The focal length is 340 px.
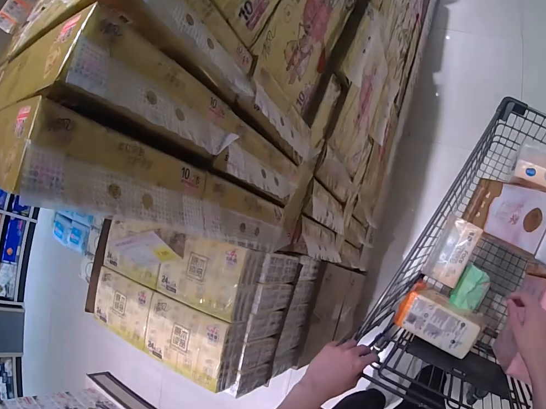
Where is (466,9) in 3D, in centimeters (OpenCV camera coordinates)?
(105.4, -123.3, 155.7)

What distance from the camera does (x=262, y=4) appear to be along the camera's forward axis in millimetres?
480

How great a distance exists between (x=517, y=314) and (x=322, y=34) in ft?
2.260

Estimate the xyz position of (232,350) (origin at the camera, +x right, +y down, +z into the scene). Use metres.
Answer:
(-0.091, 0.286, 0.637)

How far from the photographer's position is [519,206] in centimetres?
64.4

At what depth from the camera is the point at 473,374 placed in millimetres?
581

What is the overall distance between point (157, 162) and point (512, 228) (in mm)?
721

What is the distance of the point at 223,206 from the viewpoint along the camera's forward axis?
49.6 cm

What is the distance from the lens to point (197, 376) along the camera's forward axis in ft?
1.997

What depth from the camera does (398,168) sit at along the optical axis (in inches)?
60.60

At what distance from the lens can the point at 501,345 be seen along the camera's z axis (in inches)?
28.40

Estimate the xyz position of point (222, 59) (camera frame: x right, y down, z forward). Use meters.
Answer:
(-0.073, -0.186, 0.410)

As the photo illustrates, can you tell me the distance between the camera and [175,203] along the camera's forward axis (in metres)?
0.398

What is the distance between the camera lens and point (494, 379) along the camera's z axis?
582 millimetres

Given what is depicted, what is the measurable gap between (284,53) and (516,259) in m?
0.849
